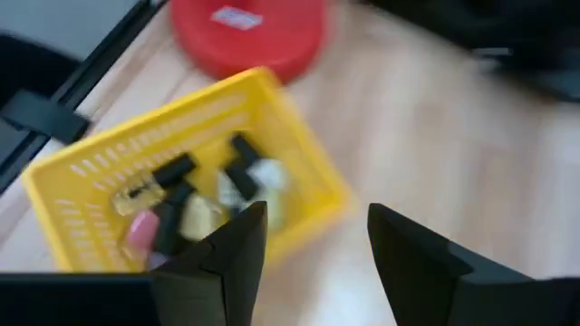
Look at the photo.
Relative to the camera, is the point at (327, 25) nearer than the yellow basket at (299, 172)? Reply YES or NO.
NO
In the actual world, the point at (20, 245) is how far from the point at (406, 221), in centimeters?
23.8 cm
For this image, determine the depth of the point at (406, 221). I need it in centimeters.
8.8 cm
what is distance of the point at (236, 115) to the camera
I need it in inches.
8.4 in
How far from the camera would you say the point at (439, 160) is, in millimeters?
253 mm
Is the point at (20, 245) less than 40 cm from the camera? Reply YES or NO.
YES
